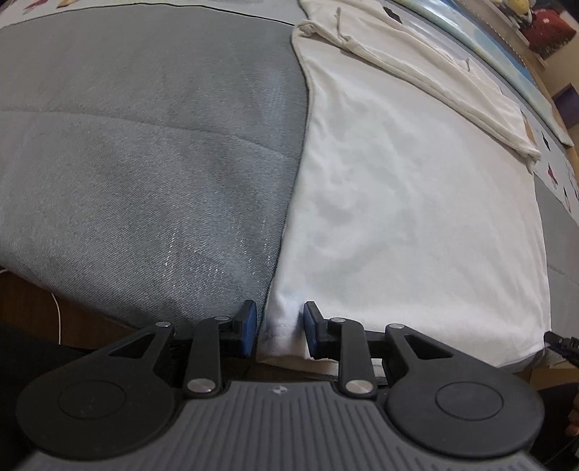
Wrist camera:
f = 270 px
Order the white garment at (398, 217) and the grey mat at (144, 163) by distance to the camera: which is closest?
Depth-wise, of the white garment at (398, 217) and the grey mat at (144, 163), the nearer is the grey mat.
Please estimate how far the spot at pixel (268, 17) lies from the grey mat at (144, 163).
distance from the spot at pixel (268, 17) to the grey mat at (144, 163) is roughly 257 millimeters
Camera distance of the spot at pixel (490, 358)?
The range from the camera to the spot at pixel (490, 358) is 212 millimeters.
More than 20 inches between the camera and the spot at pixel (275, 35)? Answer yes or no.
no
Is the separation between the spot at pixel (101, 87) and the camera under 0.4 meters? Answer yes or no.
yes
